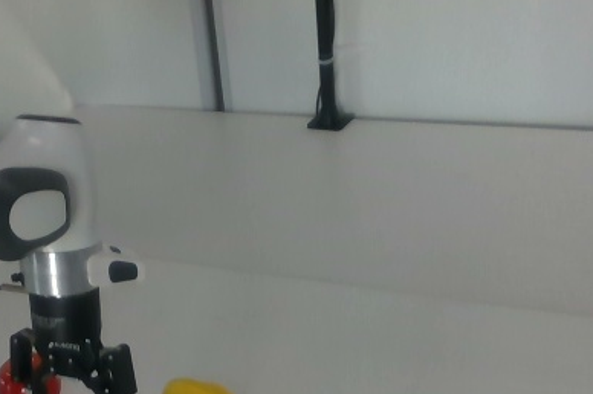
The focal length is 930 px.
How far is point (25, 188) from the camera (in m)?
0.85
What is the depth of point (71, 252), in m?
0.94
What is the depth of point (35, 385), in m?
1.04
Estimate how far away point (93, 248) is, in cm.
95.7
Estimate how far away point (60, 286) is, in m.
0.95
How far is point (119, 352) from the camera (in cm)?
98.5
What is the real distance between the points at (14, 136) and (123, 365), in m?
0.27
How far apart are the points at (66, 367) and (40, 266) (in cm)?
12.9
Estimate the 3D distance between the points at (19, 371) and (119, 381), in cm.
13.4
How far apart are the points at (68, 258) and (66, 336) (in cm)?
8.7
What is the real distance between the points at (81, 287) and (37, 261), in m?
0.05
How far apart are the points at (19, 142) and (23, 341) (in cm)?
24.9
